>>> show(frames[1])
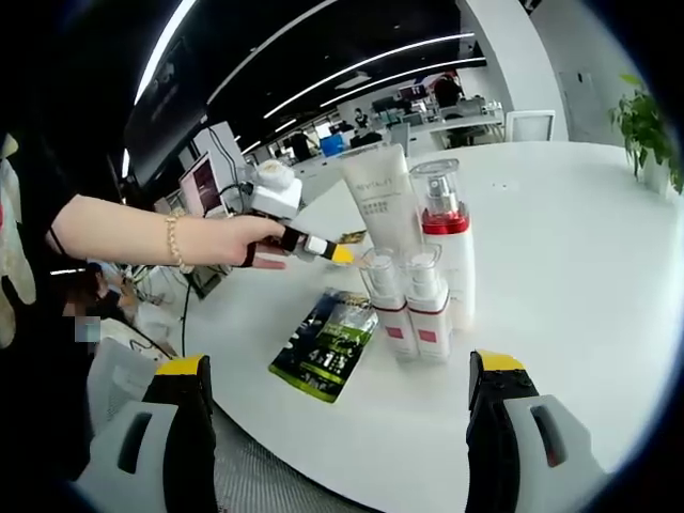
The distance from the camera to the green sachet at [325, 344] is 26.2 centimetres.
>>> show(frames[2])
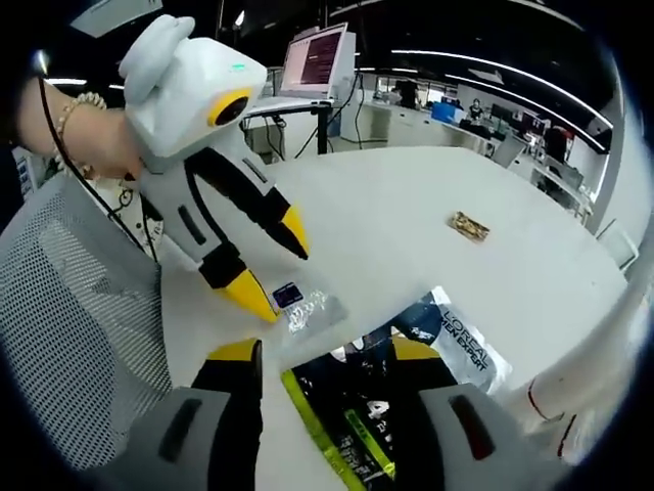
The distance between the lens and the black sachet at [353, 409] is 10.9 centimetres.
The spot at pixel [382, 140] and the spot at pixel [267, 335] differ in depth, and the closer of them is the spot at pixel [267, 335].
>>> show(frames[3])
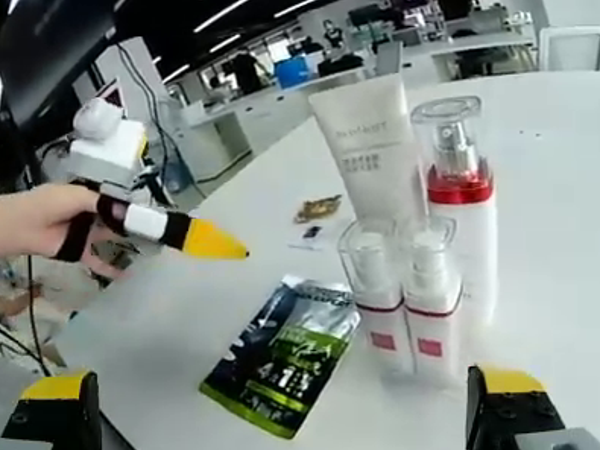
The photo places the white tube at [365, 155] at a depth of 18.5 centimetres.
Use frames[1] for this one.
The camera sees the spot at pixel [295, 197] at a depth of 30.5 centimetres.
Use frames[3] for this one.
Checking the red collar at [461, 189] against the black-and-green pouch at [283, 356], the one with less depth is the red collar.
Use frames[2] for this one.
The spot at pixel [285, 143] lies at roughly 185.5 centimetres from the camera.
